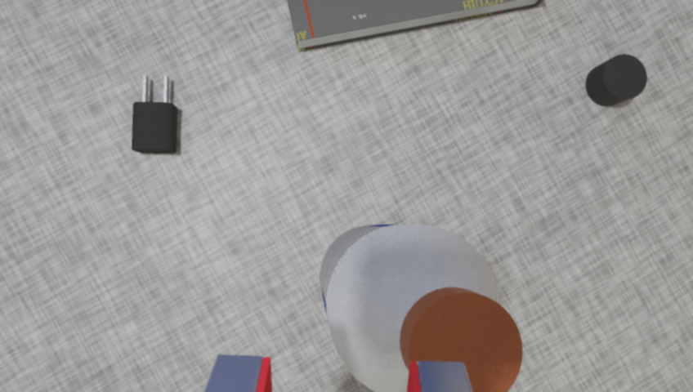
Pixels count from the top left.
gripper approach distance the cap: 27 centimetres
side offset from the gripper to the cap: 17 centimetres to the right
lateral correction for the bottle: Right
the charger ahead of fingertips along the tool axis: 23 centimetres
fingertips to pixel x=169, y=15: 12 centimetres to the left; 1 centimetre up; 29 centimetres forward
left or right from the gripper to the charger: Left
